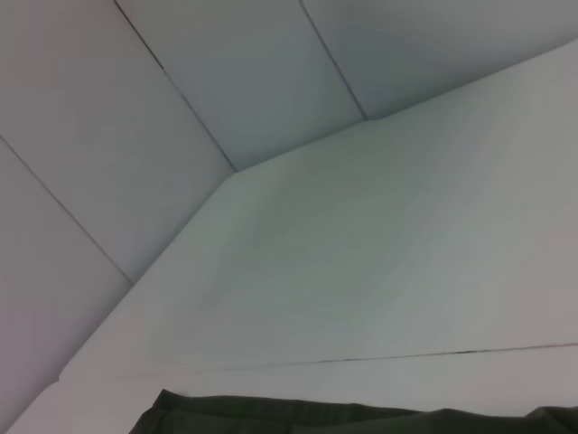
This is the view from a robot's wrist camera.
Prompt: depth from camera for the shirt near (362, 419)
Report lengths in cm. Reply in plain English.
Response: Around 43.4 centimeters.

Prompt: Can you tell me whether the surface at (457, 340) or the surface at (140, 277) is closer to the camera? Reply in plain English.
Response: The surface at (457, 340) is nearer the lens.

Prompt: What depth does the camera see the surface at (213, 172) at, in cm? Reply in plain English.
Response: Roughly 124.8 centimeters.

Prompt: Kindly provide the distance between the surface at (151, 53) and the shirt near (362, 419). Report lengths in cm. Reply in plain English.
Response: Estimated: 94.8 centimeters.

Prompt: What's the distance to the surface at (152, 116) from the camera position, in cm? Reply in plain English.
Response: I'd say 114.1 centimeters.

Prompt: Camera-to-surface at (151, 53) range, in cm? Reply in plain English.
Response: I'd estimate 115.4 centimeters.

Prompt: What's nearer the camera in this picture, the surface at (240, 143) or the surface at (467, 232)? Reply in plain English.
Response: It's the surface at (467, 232).

